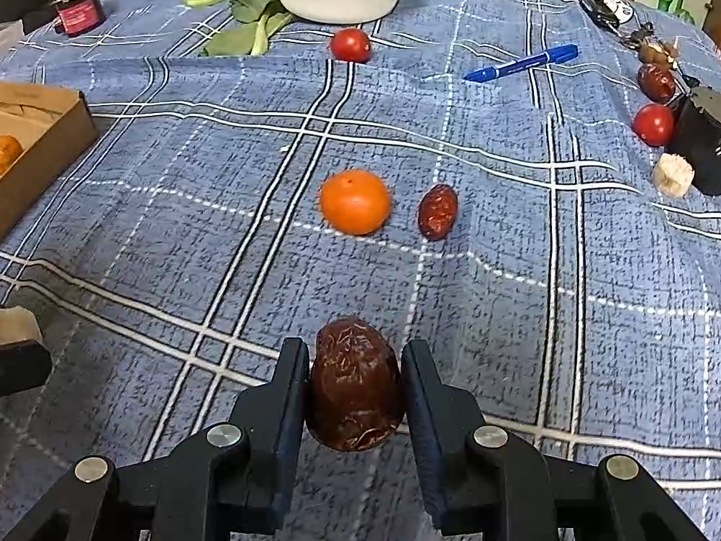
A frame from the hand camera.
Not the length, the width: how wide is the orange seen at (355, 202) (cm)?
3.4cm.
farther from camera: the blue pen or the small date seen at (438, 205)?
The blue pen.
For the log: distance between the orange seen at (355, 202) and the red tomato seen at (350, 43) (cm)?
17.0cm.
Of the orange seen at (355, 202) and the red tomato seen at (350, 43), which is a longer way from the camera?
The red tomato.
